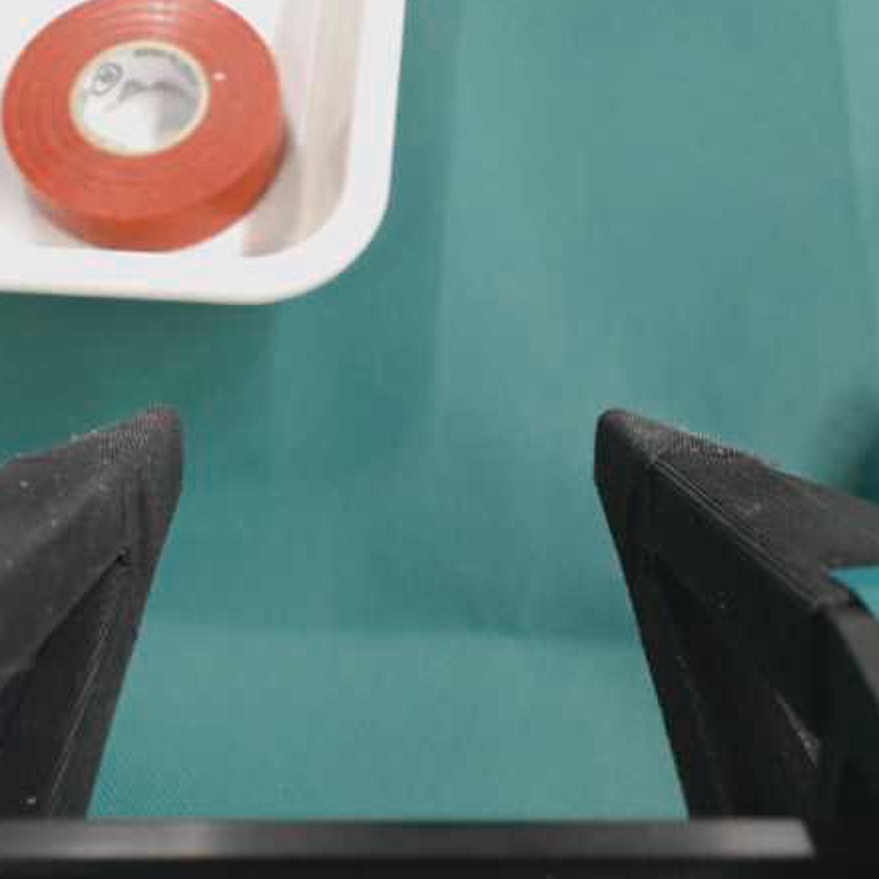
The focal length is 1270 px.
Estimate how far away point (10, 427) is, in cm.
31.2
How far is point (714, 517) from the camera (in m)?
0.12
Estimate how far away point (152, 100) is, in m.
0.35
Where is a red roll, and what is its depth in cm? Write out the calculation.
Position in the image: (142, 102)
Opposite edges: (4, 136), (280, 105)
Apparent size = √((280 − 4)² + (136 − 105)²) = 278 px
Real size ≈ 7.1 cm
Depth = focal length × real size / apparent size = 1270 × 7.1 / 278 = 32.4 cm
